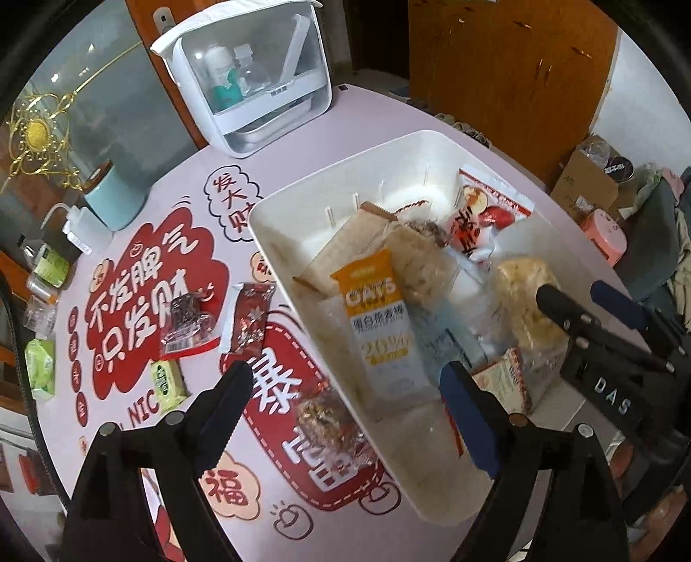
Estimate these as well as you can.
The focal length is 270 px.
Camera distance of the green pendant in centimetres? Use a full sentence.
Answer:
I can't tell, because I don't see any green pendant.
What's the range from the camera to the oat bar in centimetres? Tell me briefly.
Answer:
Looks like 19.9 centimeters.
